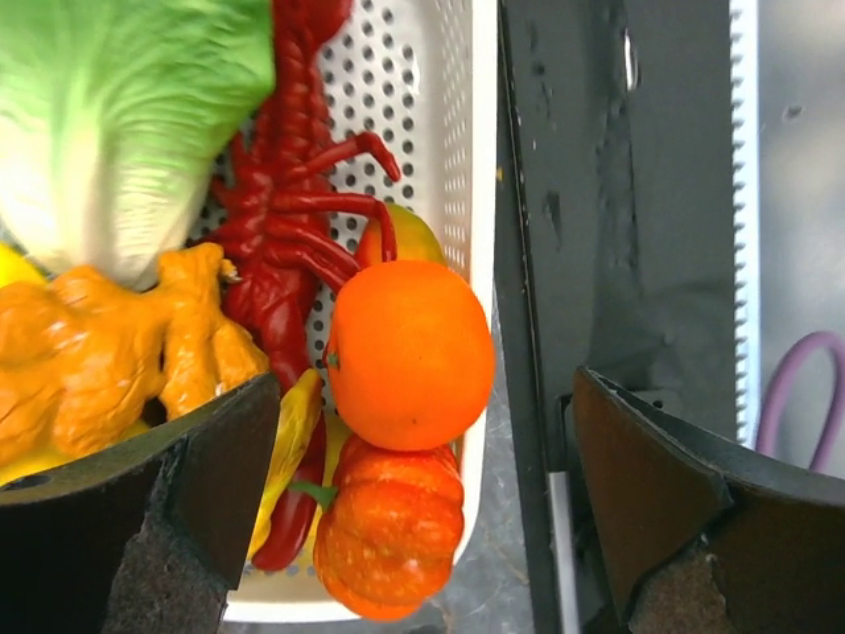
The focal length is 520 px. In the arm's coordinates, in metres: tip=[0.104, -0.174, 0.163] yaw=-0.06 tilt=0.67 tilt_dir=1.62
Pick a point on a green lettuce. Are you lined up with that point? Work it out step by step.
Green lettuce: pixel (124, 93)
Spot straight below the gripper: (433, 353)
Offset right in the picture ~ -0.121 m
Offset up in the picture ~ 0.094 m
Picture right, in the arm's axes = (cos(yaw), sin(yaw)) = (cos(-0.06), sin(-0.06)) = (0.998, -0.060)
Picture up, in the arm's axes = (-sin(yaw), cos(yaw)) = (0.060, 0.998)
Move = offset right * picture right + offset up * picture up = -0.121 * (0.998, -0.060) + 0.094 * (0.060, 0.998) = (-0.115, 0.101) m
Goal = tip + move = (0.104, -0.174) + (-0.115, 0.101) = (-0.011, -0.073) m
Distance to move = sqrt((-0.115)**2 + 0.101**2) = 0.153 m
Lined up (within 0.02 m)? 0.153 >= 0.02, so no
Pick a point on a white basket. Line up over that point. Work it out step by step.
White basket: pixel (409, 69)
Spot straight below the gripper: (433, 353)
Offset right in the picture ~ -0.022 m
Offset up in the picture ~ 0.121 m
Picture right, in the arm's axes = (cos(yaw), sin(yaw)) = (cos(-0.06), sin(-0.06)) = (0.998, -0.060)
Picture up, in the arm's axes = (-sin(yaw), cos(yaw)) = (0.060, 0.998)
Move = offset right * picture right + offset up * picture up = -0.022 * (0.998, -0.060) + 0.121 * (0.060, 0.998) = (-0.015, 0.122) m
Goal = tip + move = (0.104, -0.174) + (-0.015, 0.122) = (0.089, -0.052) m
Distance to move = sqrt((-0.015)**2 + 0.122**2) = 0.123 m
Already lined up (within 0.02 m)? 0.123 >= 0.02, so no
